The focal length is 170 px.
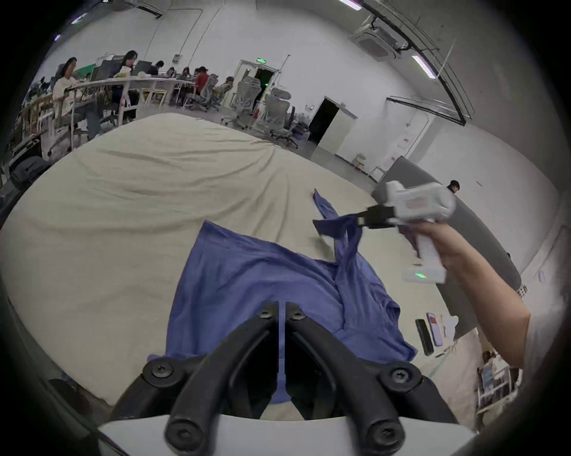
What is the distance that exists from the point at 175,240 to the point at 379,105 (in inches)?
338.68

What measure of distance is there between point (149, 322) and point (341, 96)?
25.785 ft

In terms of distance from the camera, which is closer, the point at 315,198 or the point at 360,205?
the point at 315,198

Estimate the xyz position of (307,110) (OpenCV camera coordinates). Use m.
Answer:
(0.892, -4.706, 5.636)

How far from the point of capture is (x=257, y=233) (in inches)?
16.56

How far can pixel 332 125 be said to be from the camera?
6104 mm

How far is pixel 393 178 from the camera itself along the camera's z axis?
52.21 inches

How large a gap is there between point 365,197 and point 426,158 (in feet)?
25.11

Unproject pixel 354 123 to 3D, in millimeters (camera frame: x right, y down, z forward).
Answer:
(2964, -4586, 6021)

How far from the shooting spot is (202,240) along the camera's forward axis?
0.33 m

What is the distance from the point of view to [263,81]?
4698mm

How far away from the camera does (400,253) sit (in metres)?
0.81

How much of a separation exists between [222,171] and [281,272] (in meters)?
0.43

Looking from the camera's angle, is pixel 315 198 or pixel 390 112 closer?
pixel 315 198

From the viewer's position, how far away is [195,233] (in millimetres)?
331

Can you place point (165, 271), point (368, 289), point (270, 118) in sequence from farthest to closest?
1. point (270, 118)
2. point (368, 289)
3. point (165, 271)

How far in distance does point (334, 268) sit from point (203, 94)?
4.86 meters

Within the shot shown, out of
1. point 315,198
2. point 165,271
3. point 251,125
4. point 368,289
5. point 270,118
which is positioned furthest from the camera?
point 251,125

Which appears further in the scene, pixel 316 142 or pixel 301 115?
pixel 316 142

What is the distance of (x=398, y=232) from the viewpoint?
106.1cm

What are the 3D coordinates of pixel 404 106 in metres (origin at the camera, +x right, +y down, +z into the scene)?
(5.582, -5.752, 5.196)

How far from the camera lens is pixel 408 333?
15.12 inches

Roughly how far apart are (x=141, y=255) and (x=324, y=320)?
376mm
